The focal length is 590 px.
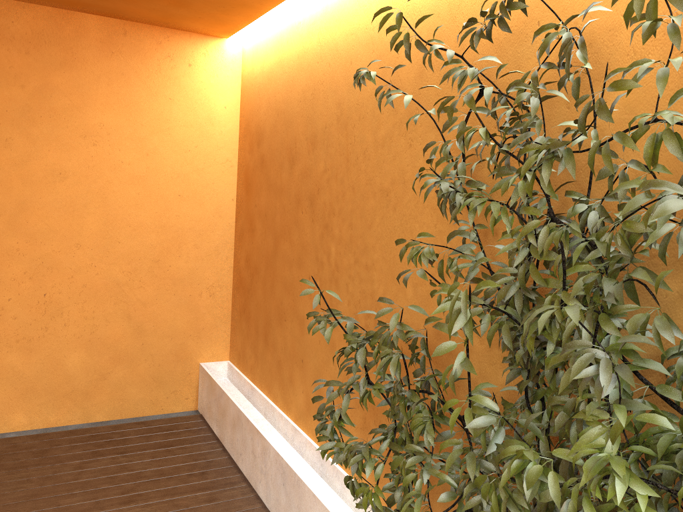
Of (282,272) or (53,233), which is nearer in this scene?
(282,272)

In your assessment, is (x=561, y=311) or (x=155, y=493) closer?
(x=561, y=311)

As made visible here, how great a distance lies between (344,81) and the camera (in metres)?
3.17

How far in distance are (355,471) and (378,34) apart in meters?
1.99

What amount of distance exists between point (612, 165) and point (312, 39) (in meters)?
2.59

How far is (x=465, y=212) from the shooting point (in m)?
2.29

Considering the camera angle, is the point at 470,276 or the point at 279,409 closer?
the point at 470,276

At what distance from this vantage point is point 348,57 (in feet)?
10.3

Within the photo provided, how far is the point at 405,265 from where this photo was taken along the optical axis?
8.70ft

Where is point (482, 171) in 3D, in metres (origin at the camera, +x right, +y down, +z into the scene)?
(0.52, -0.32, 2.20)

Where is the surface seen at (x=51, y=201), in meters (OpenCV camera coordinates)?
(-2.06, -0.39, 4.20)

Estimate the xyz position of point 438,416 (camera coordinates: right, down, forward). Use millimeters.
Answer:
(305, 504, 1857)

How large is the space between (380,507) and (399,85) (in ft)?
5.83

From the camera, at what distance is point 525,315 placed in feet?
5.07

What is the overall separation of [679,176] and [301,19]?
272cm

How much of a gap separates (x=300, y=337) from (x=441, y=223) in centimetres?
155

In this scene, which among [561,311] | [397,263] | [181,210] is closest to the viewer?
[561,311]

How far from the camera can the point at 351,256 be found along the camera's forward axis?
309 centimetres

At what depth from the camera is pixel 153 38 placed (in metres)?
4.37

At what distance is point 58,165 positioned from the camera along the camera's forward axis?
13.7 feet

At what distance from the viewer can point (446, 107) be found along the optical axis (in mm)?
2035

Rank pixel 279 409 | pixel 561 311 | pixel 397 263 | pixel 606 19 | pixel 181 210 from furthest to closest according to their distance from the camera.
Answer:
pixel 181 210 → pixel 279 409 → pixel 397 263 → pixel 606 19 → pixel 561 311

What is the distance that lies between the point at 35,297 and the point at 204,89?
1978 millimetres
